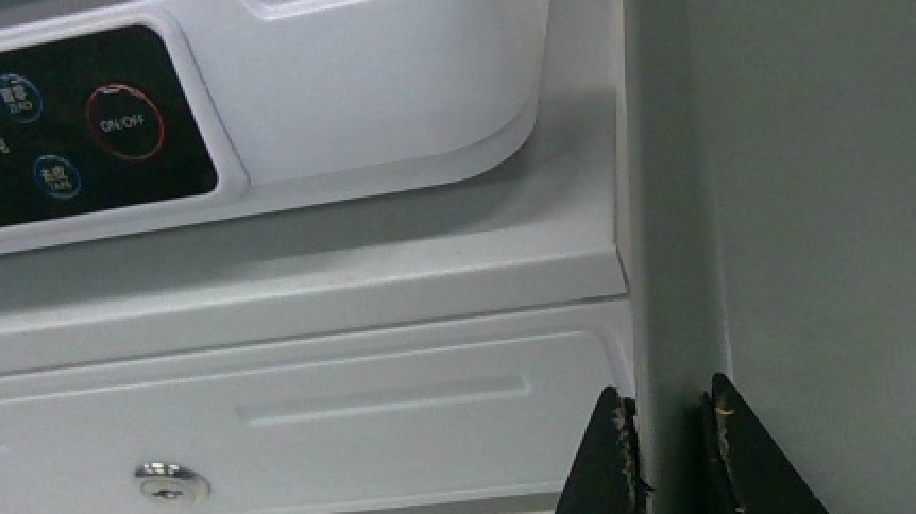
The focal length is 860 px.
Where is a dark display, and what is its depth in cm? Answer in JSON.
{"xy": [69, 128], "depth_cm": 18.8}
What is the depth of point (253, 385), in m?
0.22
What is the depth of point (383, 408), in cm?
22.9
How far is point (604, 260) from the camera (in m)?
0.19
